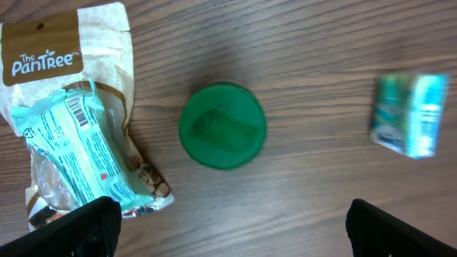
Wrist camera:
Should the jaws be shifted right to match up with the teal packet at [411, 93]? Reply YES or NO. YES.
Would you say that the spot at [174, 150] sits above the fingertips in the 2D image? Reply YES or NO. YES.
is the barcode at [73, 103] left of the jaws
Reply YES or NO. YES.
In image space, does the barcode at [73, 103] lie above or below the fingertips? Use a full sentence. The barcode at [73, 103] appears above the fingertips in the camera image.
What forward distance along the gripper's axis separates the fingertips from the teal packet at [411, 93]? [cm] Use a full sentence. Looking down the gripper's axis, the fingertips are behind the teal packet at [411, 93] by 12.6 centimetres.
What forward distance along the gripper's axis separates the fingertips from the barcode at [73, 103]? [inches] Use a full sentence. The forward offset of the barcode at [73, 103] from the gripper's fingertips along the gripper's pointing direction is 4.3 inches.
